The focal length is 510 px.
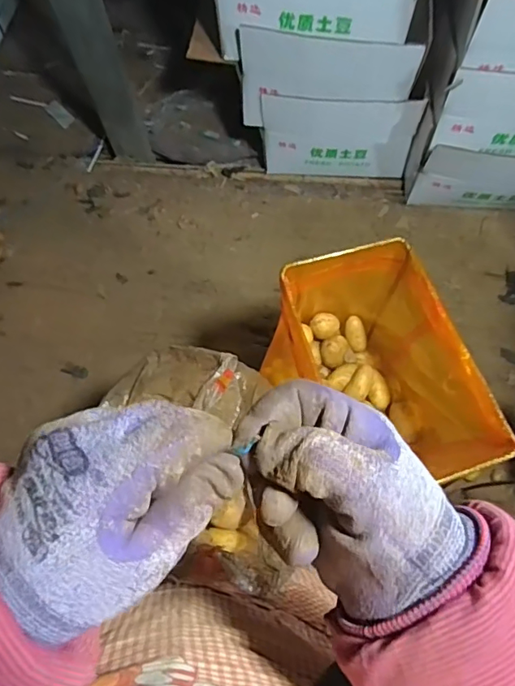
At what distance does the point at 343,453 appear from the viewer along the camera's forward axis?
7.93 inches

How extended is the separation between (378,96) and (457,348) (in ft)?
2.490

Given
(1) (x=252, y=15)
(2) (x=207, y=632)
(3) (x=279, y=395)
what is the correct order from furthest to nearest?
(1) (x=252, y=15), (2) (x=207, y=632), (3) (x=279, y=395)

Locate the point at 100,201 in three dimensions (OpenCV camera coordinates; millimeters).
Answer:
(-437, -393, 1406)

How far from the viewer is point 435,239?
129.3 centimetres

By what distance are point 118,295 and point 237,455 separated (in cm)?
114.4

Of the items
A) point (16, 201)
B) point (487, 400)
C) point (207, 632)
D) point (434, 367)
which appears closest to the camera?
point (207, 632)

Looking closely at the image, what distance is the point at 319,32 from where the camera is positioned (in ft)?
3.344

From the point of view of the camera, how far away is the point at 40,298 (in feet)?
4.316

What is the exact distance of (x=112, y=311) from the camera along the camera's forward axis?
1281 mm

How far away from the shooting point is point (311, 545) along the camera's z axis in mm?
217

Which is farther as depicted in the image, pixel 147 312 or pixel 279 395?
pixel 147 312

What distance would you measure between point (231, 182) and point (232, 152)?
82mm

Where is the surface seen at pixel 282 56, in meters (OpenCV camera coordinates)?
(0.053, -0.615, 1.079)

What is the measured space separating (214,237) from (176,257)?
118 mm

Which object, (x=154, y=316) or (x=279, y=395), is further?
(x=154, y=316)

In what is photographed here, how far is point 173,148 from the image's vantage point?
57.19 inches

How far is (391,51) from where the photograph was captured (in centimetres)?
102.7

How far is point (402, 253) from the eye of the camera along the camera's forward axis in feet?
2.148

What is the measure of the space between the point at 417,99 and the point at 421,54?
125mm

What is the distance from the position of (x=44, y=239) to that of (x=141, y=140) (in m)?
0.384

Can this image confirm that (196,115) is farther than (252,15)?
Yes

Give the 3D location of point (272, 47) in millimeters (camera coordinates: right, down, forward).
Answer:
(32, -625, 1063)
